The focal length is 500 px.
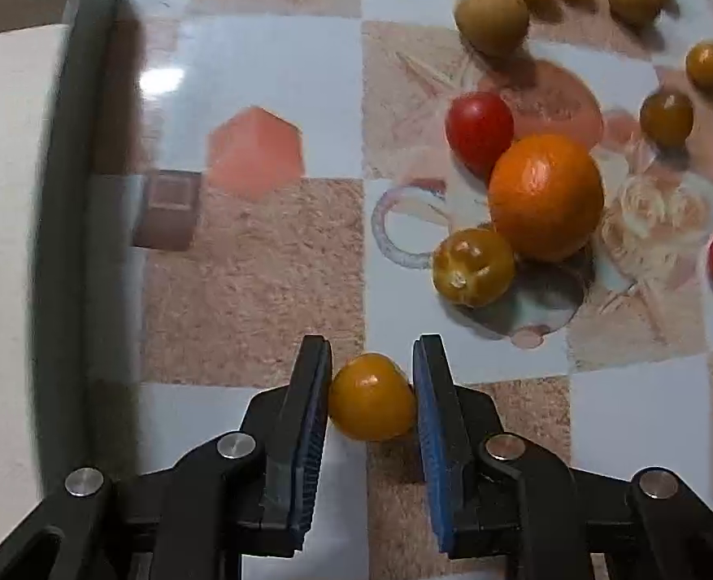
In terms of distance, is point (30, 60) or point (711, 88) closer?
point (30, 60)

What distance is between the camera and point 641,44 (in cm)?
17.9

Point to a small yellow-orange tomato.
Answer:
(371, 394)

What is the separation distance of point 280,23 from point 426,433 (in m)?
0.14

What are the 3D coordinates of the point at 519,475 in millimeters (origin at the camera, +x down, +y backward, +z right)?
(31, -74, 26)

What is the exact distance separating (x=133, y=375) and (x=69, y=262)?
0.123ft

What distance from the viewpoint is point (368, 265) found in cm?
15.0

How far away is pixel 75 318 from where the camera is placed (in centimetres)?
13.0

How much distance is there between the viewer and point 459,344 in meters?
0.15

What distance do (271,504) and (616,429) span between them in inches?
5.02

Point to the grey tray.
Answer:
(85, 90)

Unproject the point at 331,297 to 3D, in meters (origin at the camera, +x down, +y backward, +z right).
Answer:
(0.002, -0.147, -0.007)

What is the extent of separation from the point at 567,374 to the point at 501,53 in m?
0.11

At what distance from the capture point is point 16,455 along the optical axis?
0.12 meters

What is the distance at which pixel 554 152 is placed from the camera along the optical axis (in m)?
0.13

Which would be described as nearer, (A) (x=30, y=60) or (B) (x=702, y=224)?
(A) (x=30, y=60)

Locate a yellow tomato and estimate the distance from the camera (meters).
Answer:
(475, 264), 0.135 meters

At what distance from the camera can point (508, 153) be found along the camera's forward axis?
0.445 ft

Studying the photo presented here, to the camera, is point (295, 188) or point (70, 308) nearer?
point (70, 308)

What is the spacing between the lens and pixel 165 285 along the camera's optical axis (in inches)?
5.59
